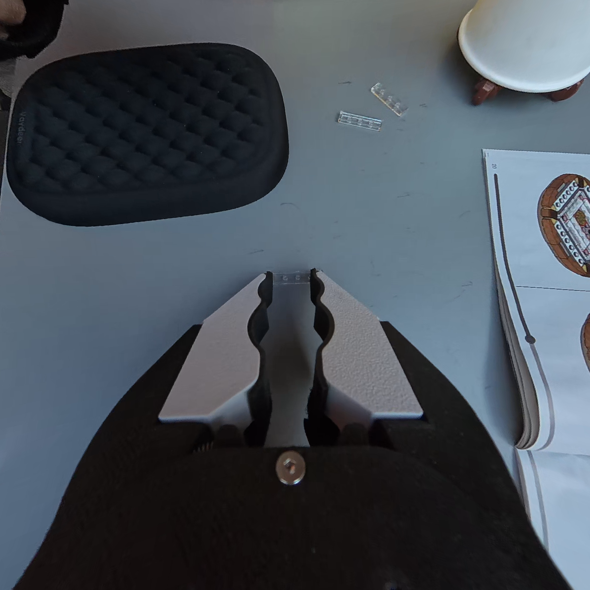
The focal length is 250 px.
Tell me how far into the scene the white pot located at [524, 45] sits, measured from the camera. In inches, please. Tell me briefly.
Answer:
The camera is 5.9 in from the white pot located at [524, 45].
Which is the more distant of the surface at [130, 481] and the surface at [22, 531]? Tell me briefly.
Answer:
The farther one is the surface at [22, 531].
Report the depth value at the booklet located at [542, 255]. In inches, please. Tell me briefly.
Answer:
Its depth is about 6.2 in.
